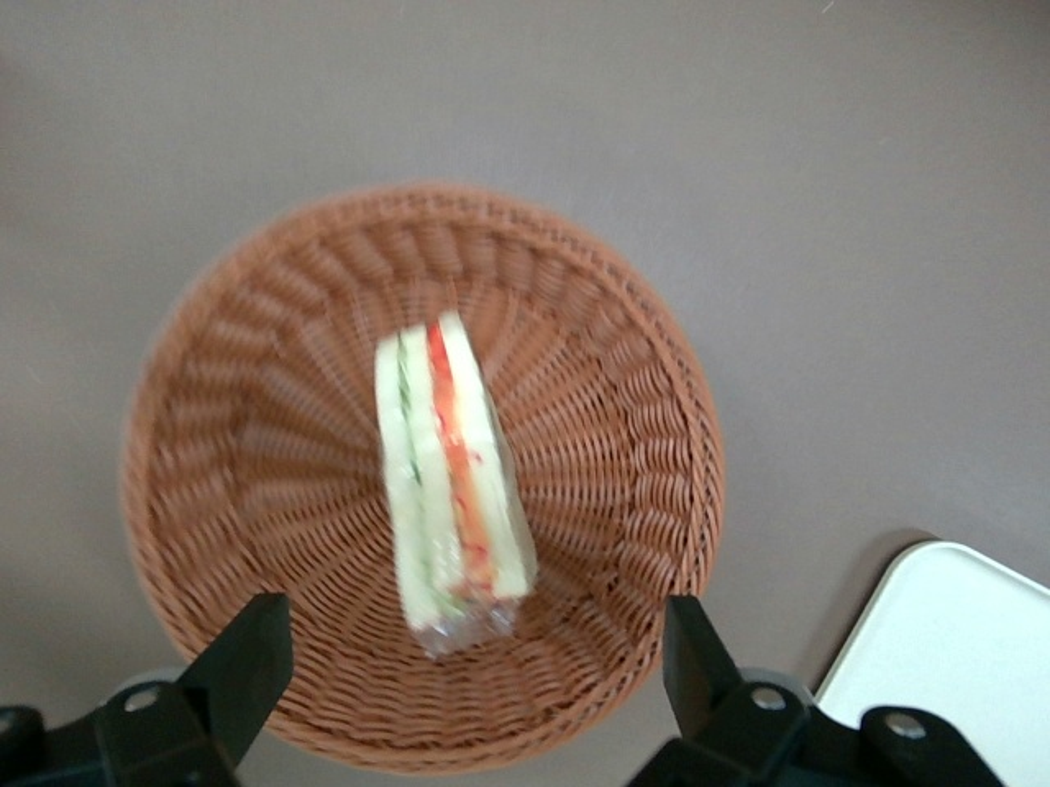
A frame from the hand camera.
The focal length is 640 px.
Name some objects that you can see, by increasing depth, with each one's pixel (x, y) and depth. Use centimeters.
1. wrapped sandwich: [465, 550]; 24.9 cm
2. brown wicker basket: [251, 461]; 34.9 cm
3. white plastic tray: [950, 632]; 37.7 cm

